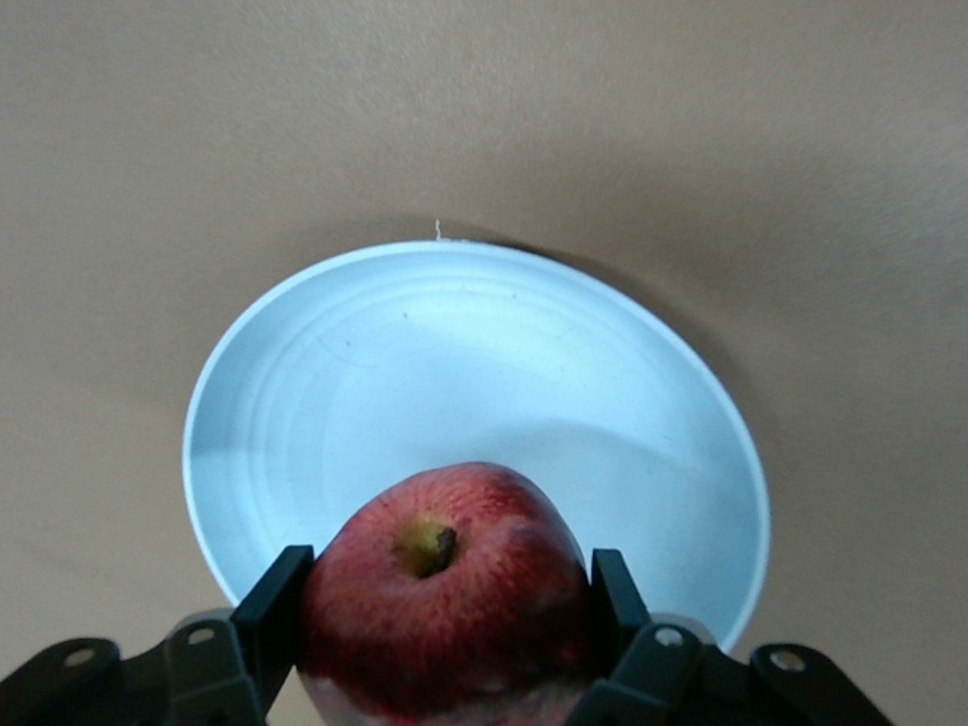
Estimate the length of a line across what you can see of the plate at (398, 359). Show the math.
True size ~ 17.8 cm
Edge pixels: (190, 407), (756, 459)
Apparent size = sqrt((756 - 190)**2 + (459 - 407)**2) = 568 px
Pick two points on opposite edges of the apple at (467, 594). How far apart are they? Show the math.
True size ~ 6.7 cm
Edge pixels: (303, 594), (589, 594)
Apparent size = 589 - 303 = 286 px
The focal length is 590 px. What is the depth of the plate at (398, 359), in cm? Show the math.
Depth = focal length * true size / apparent size = 590 * 17.8 / 568 = 18.5 cm
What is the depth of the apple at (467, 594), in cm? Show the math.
Depth = focal length * true size / apparent size = 590 * 6.7 / 286 = 13.8 cm
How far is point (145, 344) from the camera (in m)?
0.219
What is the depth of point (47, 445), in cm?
24.7
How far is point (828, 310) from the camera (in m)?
0.173
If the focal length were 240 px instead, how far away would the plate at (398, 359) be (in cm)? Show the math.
Depth = focal length * true size / apparent size = 240 * 17.8 / 568 = 7.5 cm
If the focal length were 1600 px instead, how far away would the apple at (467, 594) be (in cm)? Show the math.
Depth = focal length * true size / apparent size = 1600 * 6.7 / 286 = 37.5 cm
